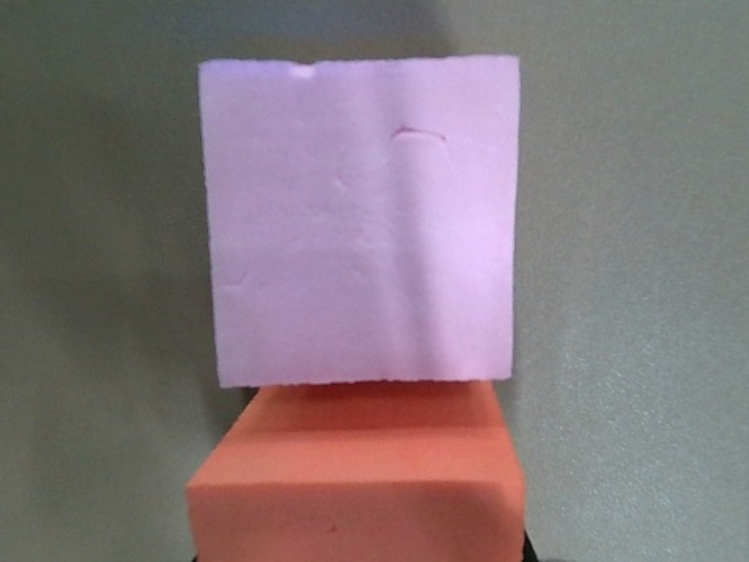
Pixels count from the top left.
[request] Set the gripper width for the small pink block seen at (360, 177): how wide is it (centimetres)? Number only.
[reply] 5.8
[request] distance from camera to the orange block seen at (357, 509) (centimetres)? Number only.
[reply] 10.7
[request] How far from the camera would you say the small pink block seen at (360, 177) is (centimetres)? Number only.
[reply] 11.5
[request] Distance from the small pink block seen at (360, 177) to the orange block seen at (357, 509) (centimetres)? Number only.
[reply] 6.1
